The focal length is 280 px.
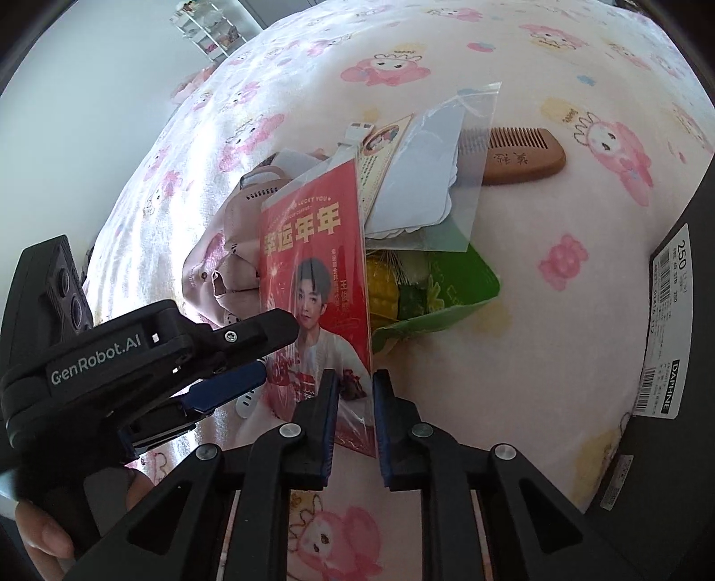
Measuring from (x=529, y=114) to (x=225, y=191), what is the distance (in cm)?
26.2

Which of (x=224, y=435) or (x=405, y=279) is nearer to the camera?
(x=405, y=279)

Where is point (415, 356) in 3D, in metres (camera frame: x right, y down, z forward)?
(0.031, 0.025, 0.133)

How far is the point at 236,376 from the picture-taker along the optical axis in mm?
152

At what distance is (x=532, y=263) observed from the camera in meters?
0.117

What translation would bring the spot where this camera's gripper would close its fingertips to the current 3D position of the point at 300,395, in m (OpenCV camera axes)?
(-0.029, 0.011, 0.010)

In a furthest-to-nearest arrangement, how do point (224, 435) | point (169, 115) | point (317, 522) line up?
point (169, 115)
point (224, 435)
point (317, 522)

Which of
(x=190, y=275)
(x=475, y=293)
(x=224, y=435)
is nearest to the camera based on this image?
(x=475, y=293)

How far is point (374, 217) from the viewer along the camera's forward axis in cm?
14.0

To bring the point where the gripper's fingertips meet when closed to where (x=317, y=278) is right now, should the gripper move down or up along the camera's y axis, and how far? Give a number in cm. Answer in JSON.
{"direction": "up", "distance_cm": 4.9}

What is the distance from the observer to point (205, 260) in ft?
0.654

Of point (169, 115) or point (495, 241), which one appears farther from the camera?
point (169, 115)

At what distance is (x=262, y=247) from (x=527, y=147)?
182 millimetres

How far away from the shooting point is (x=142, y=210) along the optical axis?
0.972ft

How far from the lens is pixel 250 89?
0.304m

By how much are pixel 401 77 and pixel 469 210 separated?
0.195 metres

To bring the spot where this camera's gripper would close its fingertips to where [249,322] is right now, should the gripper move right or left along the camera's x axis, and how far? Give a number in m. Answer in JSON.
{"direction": "left", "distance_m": 0.046}

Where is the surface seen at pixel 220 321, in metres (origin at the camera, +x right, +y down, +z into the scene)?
(-0.096, 0.011, 0.184)

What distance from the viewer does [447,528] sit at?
41 millimetres

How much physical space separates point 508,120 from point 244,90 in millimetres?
391

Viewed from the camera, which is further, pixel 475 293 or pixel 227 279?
pixel 227 279

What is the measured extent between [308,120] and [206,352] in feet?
0.728

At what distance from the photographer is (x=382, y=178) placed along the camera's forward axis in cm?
14.6

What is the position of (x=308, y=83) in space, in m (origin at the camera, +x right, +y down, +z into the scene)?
(-0.052, -0.255, 0.236)

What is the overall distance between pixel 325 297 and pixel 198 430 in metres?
0.148

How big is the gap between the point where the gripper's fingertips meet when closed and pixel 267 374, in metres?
0.062

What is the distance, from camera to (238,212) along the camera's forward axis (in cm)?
17.9
